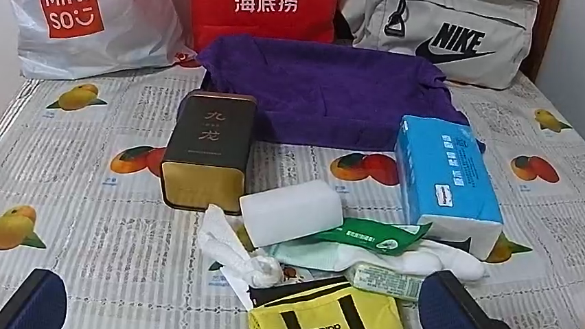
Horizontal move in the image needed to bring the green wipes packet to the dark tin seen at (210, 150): left.
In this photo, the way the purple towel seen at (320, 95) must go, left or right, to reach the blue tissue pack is right.
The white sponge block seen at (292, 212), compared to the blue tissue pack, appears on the left side in the image.
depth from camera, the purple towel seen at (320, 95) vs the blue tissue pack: farther
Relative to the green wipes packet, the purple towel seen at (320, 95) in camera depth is farther.
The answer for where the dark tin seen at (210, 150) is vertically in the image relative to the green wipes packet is up.
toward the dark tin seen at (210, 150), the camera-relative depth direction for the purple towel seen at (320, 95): closer
